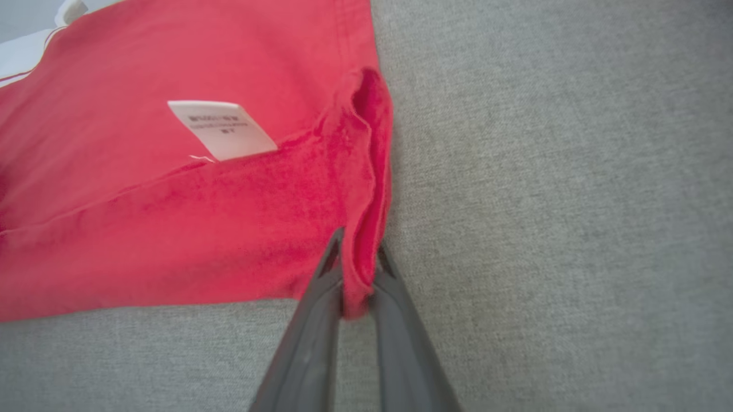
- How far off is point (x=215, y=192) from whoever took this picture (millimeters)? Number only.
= 124
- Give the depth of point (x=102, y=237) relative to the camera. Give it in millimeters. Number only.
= 137
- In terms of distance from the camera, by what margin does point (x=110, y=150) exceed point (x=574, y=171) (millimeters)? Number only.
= 59
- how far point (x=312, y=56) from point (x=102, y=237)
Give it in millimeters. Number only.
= 139
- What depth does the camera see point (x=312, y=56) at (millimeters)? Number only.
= 134
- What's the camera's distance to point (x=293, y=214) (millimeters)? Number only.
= 113
